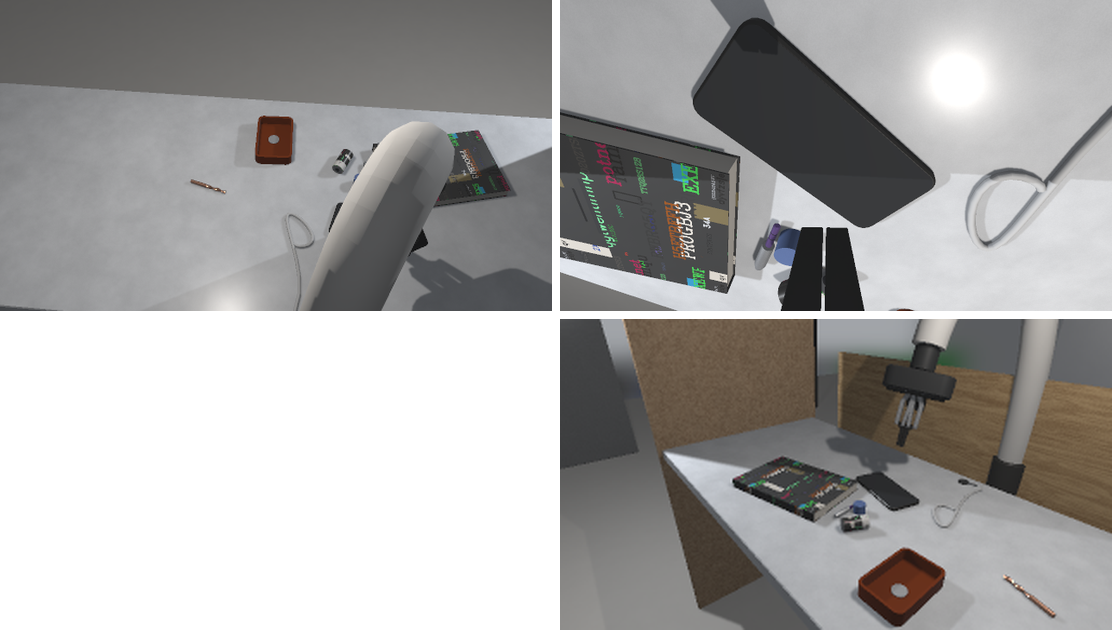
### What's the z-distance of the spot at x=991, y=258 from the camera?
25.5 centimetres

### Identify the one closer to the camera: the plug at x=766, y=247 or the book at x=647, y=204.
the book

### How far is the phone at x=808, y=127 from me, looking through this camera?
18.6 centimetres

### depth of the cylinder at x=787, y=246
24.3 centimetres

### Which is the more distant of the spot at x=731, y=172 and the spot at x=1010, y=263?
the spot at x=1010, y=263

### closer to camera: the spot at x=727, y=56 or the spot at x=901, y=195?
the spot at x=727, y=56

